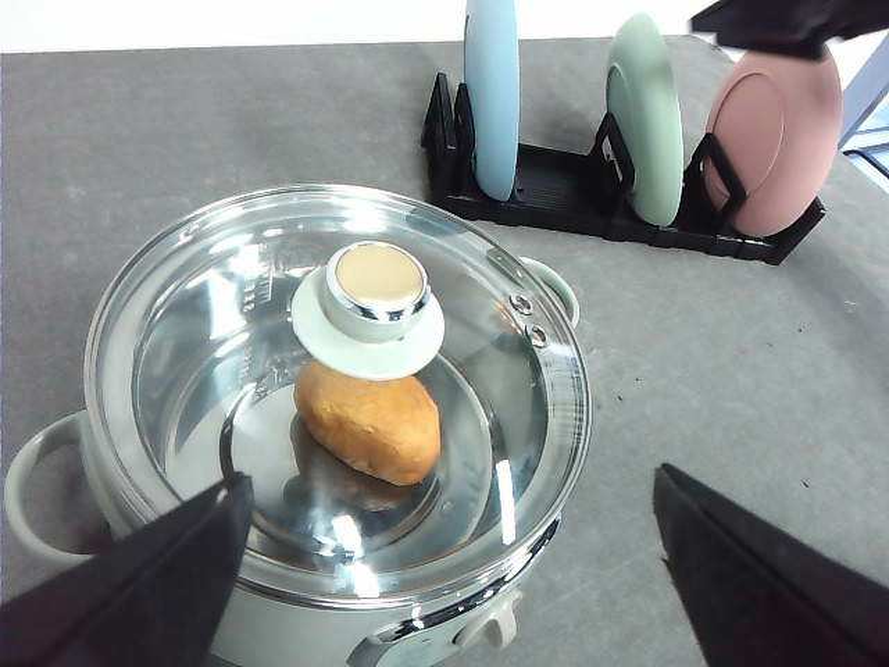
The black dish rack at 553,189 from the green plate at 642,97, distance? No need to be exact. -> 6 in
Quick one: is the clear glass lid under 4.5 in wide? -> No
